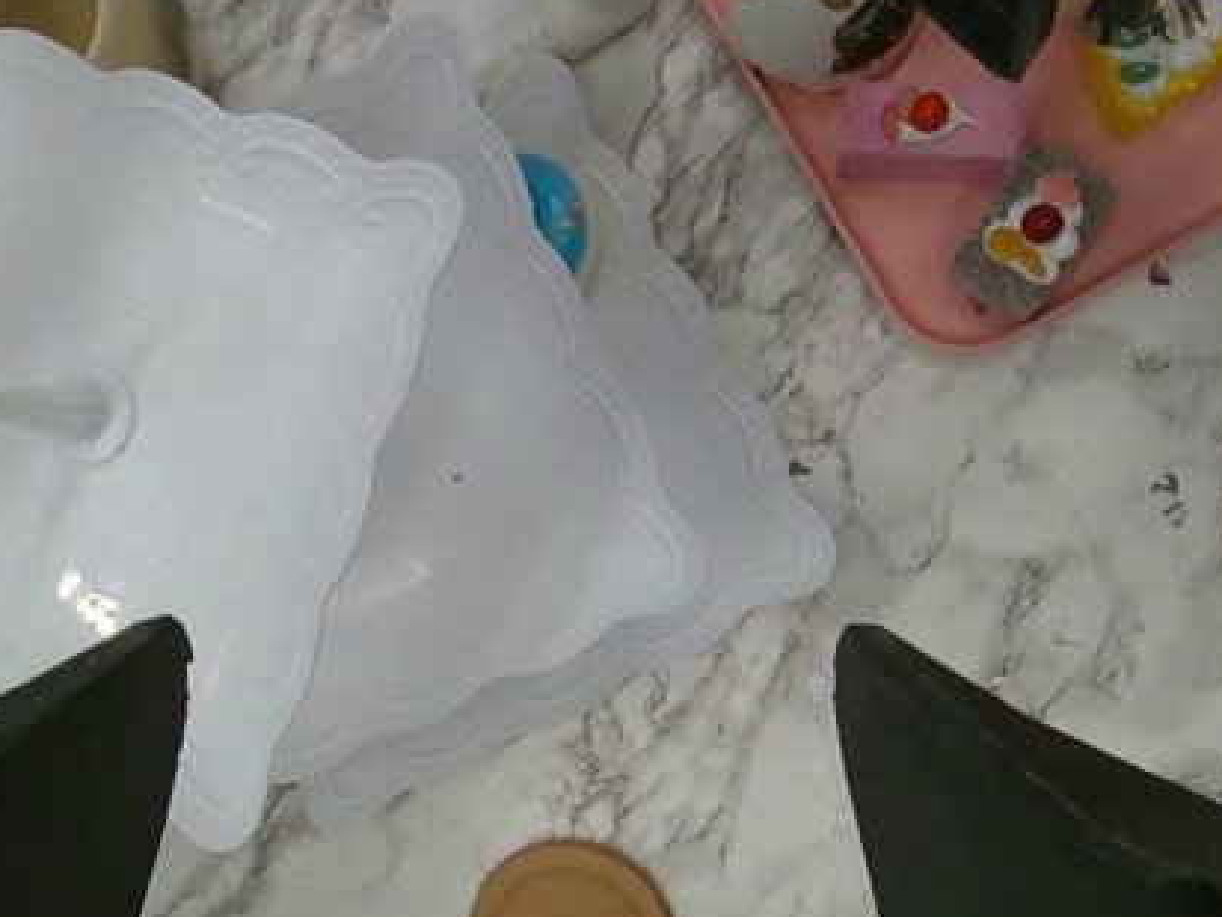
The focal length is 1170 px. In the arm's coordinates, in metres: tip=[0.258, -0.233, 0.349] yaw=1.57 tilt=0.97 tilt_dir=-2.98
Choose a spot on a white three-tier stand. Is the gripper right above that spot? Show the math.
White three-tier stand: pixel (137, 369)
Going straight down, the gripper lands at: (739, 611)
Offset right in the image ≈ -0.108 m
Offset up in the image ≈ 0.056 m
Image right, in the arm's axes = (cos(yaw), sin(yaw)) = (cos(1.57), sin(1.57)) = (0.001, 1.000)
Image up, in the arm's axes = (-sin(yaw), cos(yaw)) = (-1.000, 0.001)
Move = offset right × image right + offset up × image up = -0.108 × (0.001, 1.000) + 0.056 × (-1.000, 0.001) = (-0.056, -0.108) m
Goal = tip + move = (0.258, -0.233) + (-0.056, -0.108) = (0.202, -0.341) m
Distance to move = √((-0.056)² + (-0.108)²) = 0.122 m
Lined up (within 0.02 m)? 0.122 ≥ 0.02, so no
